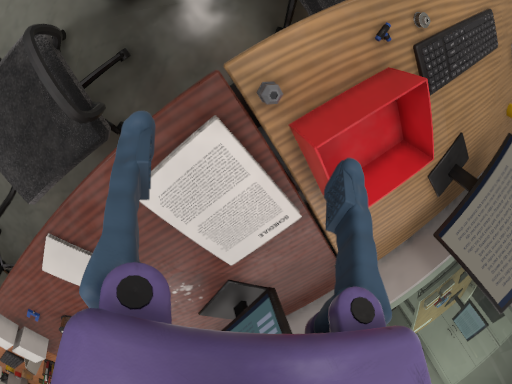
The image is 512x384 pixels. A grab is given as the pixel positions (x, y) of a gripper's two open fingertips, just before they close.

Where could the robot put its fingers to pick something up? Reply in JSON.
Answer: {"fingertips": [[259, 106], [277, 78]]}

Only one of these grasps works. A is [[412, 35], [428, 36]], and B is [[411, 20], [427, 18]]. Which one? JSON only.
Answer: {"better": "B", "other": "misses"}

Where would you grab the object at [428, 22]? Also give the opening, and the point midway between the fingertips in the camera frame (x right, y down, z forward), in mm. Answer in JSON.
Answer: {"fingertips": [[418, 7], [420, 32]], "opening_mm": 58, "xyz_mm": [357, -375, 364]}

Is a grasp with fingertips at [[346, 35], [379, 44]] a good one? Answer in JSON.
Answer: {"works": false, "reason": "slips"}

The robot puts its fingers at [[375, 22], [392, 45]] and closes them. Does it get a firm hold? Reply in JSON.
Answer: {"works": true}

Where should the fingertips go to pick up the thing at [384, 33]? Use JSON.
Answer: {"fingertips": [[376, 25], [390, 44]]}

